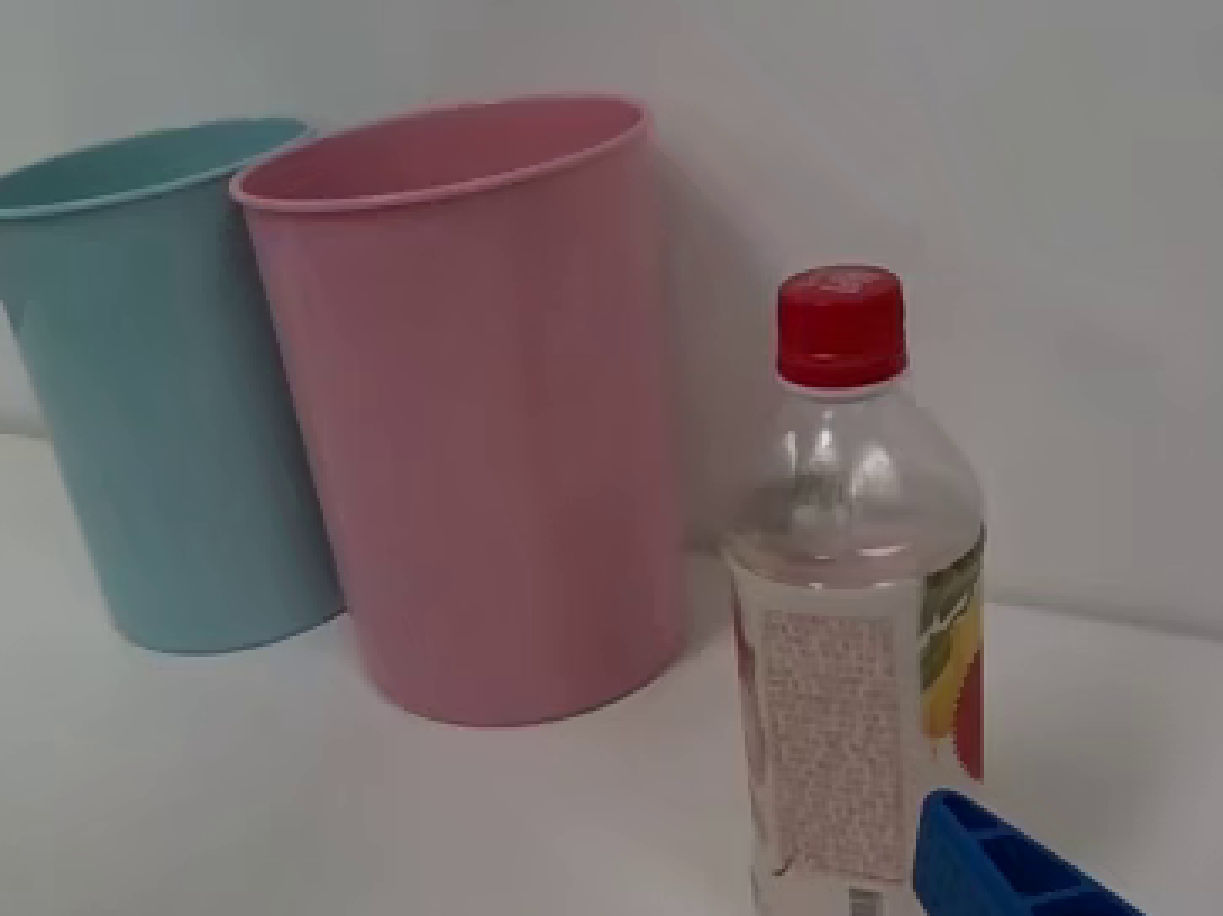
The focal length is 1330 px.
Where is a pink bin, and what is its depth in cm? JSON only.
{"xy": [473, 351], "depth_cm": 46.8}
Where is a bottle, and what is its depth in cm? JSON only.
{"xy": [854, 570], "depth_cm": 32.5}
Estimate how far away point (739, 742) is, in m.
0.496
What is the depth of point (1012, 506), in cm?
52.9
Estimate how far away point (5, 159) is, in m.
0.819
